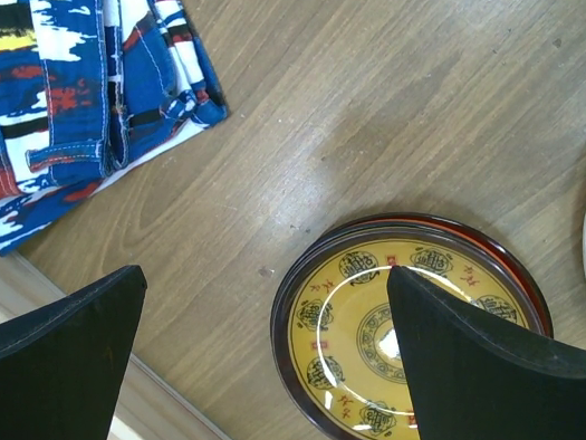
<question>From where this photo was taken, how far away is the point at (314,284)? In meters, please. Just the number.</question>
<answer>0.263</answer>
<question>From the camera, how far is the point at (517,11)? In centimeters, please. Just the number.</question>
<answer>22.2</answer>
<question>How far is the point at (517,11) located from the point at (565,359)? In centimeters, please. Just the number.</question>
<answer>20.9</answer>
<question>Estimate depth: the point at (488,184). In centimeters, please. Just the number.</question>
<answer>24.7</answer>
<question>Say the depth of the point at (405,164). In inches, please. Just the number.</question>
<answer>10.1</answer>
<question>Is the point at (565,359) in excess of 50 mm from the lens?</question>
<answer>yes</answer>
